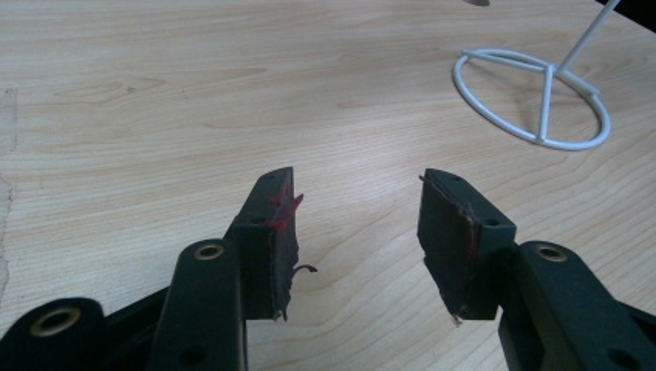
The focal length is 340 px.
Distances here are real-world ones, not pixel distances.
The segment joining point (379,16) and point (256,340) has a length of 0.332 m.
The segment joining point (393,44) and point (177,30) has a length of 0.189 m.
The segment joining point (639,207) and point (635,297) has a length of 0.081 m.
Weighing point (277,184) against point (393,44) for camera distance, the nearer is point (277,184).
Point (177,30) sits 0.267 m from the camera.
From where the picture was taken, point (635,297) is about 0.179 m away.
